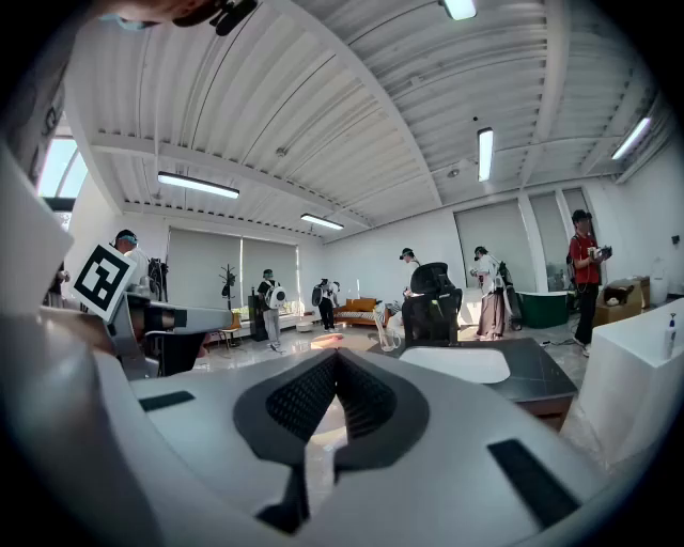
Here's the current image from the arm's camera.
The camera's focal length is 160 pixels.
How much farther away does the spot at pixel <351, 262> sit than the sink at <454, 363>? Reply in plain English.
The spot at pixel <351, 262> sits deeper in the scene than the sink at <454, 363>, by 4.30 m.
